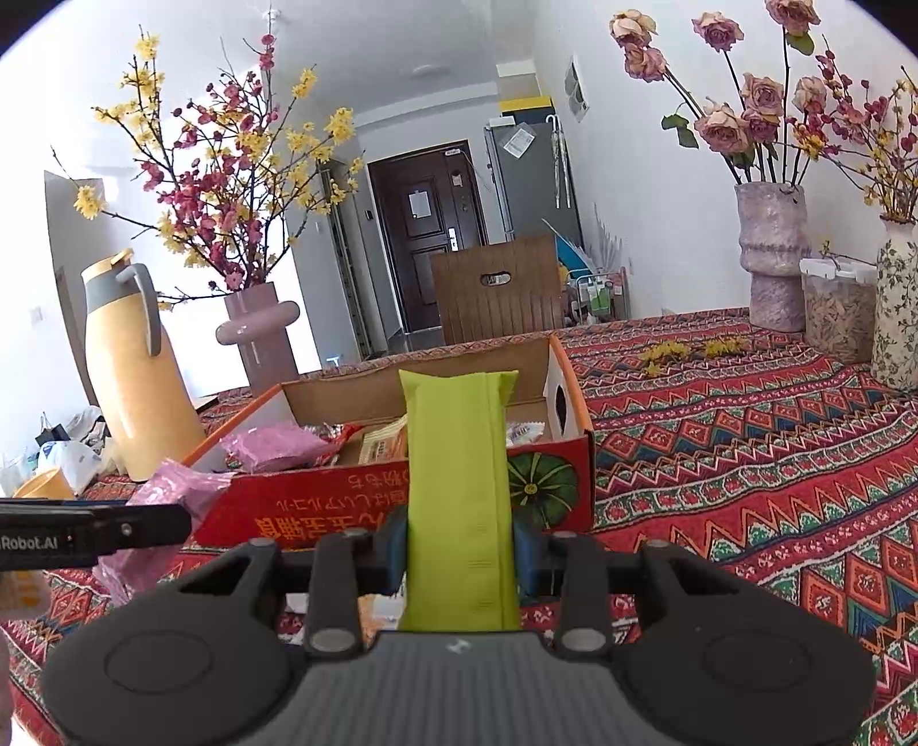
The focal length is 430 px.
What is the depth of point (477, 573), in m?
0.116
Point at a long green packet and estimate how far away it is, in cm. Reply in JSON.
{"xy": [459, 488], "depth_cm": 13.4}
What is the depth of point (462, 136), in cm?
388.0
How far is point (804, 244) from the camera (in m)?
0.451
